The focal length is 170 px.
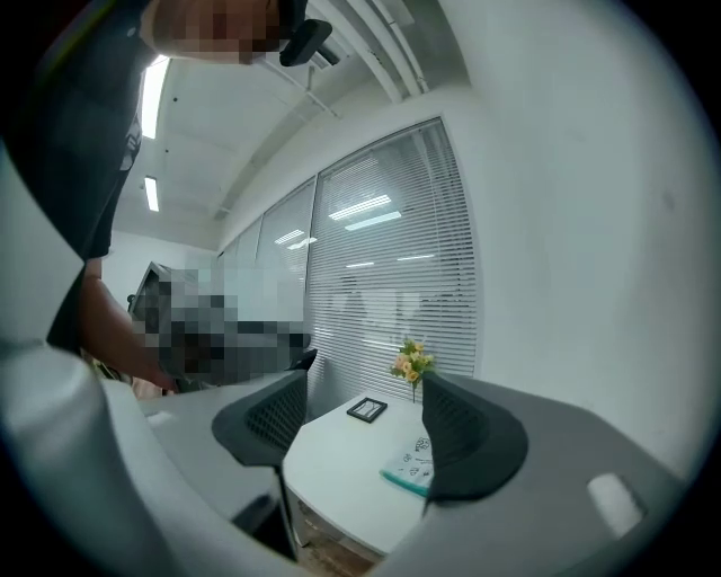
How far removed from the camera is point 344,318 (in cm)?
105.0

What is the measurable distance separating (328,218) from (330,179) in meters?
0.398

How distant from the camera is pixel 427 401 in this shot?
0.258ft

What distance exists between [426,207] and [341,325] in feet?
2.746

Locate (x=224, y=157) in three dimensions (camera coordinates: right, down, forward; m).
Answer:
(-2.378, -2.271, 2.056)

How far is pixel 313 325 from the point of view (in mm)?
1206

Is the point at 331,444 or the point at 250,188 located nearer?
the point at 331,444

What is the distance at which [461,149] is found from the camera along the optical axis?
70.9 cm

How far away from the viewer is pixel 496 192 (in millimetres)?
610

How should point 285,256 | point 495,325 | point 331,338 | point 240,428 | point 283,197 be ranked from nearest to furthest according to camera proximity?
1. point 240,428
2. point 495,325
3. point 331,338
4. point 285,256
5. point 283,197

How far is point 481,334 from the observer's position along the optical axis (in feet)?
2.020

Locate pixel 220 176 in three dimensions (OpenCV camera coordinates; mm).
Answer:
(-2821, -2226, 2470)

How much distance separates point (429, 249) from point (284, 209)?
1.672 m

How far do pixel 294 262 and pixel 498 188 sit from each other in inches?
59.22

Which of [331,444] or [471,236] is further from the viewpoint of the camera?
[471,236]

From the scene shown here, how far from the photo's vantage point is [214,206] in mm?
3390

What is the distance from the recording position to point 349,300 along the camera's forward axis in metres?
1.041

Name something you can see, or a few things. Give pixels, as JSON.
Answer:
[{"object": "pouch", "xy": [407, 462]}]
